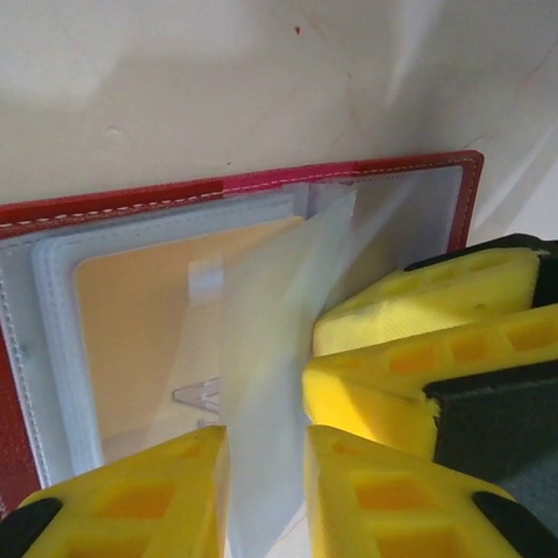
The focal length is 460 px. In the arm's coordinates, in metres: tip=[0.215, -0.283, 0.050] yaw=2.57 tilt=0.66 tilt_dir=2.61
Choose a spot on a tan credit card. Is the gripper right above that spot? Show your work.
Tan credit card: at (150, 301)
Where the gripper would land: (205, 391)
Offset right in the image ≈ -0.011 m
Offset up in the image ≈ 0.028 m
Image right, in the arm's axes = (cos(yaw), sin(yaw)) = (cos(2.57), sin(2.57)) = (-0.841, 0.541)
Image up, in the arm's axes = (-sin(yaw), cos(yaw)) = (-0.541, -0.841)
Move = offset right × image right + offset up × image up = -0.011 × (-0.841, 0.541) + 0.028 × (-0.541, -0.841) = (-0.006, -0.029) m
New position = tip + move = (0.215, -0.283) + (-0.006, -0.029) = (0.209, -0.312) m
Distance to move = √((-0.006)² + (-0.029)²) = 0.030 m
Lined up (within 0.02 m)? 0.030 ≥ 0.02, so no
